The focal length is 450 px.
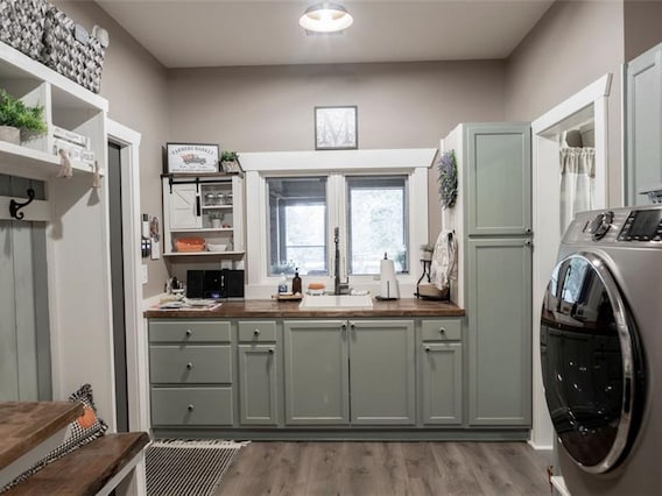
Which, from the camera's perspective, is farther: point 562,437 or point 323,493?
point 323,493

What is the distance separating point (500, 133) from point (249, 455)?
2.61m

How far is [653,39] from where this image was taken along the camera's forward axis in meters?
1.89

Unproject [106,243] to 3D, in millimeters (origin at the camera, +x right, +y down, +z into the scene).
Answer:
(-1001, -18, 1997)

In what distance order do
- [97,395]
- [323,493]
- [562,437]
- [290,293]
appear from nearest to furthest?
[562,437] → [97,395] → [323,493] → [290,293]

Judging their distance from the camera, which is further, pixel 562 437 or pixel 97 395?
pixel 97 395

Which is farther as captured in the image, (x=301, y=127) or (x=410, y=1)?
(x=301, y=127)

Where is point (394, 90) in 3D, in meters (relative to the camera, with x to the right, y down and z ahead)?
(0.50, -1.24, 3.55)

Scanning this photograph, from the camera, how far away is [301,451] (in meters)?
2.92

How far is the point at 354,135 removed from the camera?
11.7ft

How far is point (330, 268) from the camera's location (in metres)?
3.67

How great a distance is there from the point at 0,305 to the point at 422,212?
2780 mm

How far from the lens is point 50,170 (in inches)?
71.5

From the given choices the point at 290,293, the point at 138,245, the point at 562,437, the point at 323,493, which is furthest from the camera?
the point at 290,293

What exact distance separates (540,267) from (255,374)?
1.97 meters

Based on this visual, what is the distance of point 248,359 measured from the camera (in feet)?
9.89

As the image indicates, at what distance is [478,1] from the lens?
2.65 m

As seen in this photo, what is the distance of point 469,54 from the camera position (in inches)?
134

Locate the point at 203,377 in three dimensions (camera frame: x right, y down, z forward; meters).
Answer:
(-0.86, 0.88, 3.03)

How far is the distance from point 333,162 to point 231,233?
0.99 metres

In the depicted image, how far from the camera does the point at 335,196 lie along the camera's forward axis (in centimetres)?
365

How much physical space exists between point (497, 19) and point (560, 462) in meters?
2.54

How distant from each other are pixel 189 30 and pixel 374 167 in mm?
1617
